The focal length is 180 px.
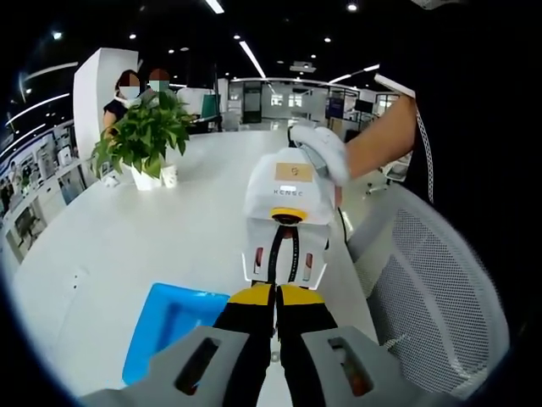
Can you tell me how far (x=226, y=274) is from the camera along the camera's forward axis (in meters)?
0.28

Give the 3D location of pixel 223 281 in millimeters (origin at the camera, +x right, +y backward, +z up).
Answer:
(-84, -270, -128)

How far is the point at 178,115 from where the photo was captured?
1.562ft

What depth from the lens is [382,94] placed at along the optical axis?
14.365ft

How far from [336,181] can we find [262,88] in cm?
599.2

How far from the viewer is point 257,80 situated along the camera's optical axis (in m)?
4.72

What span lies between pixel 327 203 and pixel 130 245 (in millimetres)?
425

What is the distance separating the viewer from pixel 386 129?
24.9 centimetres

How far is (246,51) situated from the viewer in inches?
121.44

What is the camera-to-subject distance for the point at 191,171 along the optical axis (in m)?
0.68

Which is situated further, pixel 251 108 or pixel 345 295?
pixel 251 108

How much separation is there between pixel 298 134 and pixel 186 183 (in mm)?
558

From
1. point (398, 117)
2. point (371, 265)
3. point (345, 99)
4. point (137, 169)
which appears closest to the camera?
point (398, 117)

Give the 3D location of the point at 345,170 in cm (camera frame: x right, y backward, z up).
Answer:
(5.4, -12.8, 2.6)

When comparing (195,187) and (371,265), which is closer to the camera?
(371,265)

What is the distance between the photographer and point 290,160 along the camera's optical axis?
127 millimetres
